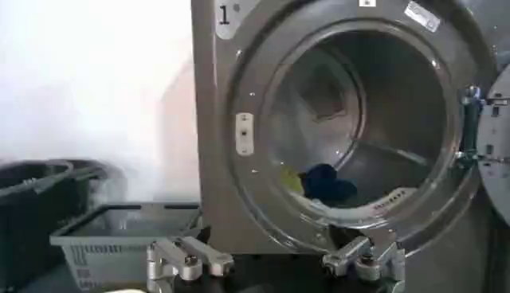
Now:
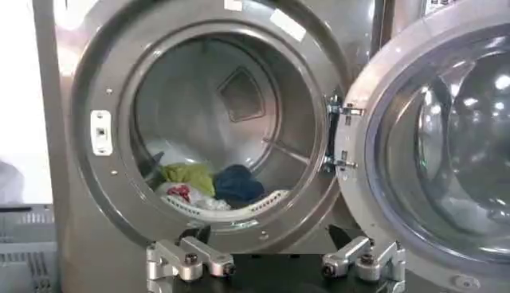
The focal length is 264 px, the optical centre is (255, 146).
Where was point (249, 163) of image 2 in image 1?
[332, 162]
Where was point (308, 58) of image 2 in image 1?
[443, 50]
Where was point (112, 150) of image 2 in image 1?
[253, 150]
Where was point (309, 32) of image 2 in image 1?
[446, 22]
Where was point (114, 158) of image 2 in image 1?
[254, 158]
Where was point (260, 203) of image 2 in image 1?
[383, 201]
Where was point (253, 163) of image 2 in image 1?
[336, 162]
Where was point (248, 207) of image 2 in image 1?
[368, 205]
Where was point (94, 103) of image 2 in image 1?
[239, 107]
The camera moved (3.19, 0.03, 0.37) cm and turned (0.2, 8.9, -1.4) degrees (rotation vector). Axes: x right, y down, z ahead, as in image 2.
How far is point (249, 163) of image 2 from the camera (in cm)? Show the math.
Same point in image 1: (332, 162)
Lens distortion: small
Without the rotation = (332, 162) rotated by (-0.2, -8.9, 1.4) degrees = (289, 164)
Parallax in x = 289 - 249 = 40 px
Pixels from centre = 289 - 255 = 34 px
Depth = (focal length * move right - pixels from centre * move ahead) / parallax = (264 * 3.19 - 34 * 0.37) / 40 = (842.16 - 12.58) / 40 = 829.58 / 40 = 20.7 cm
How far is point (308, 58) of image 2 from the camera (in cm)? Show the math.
Same point in image 1: (443, 50)
Lens distortion: small
Without the rotation = (443, 50) rotated by (-0.2, -8.9, 1.4) degrees = (389, 63)
Parallax in x = 389 - 308 = 81 px
Pixels from centre = 389 - 255 = 134 px
Depth = (focal length * move right - pixels from centre * move ahead) / parallax = (264 * 3.19 - 134 * 0.37) / 81 = (842.16 - 49.58) / 81 = 792.58 / 81 = 9.8 cm
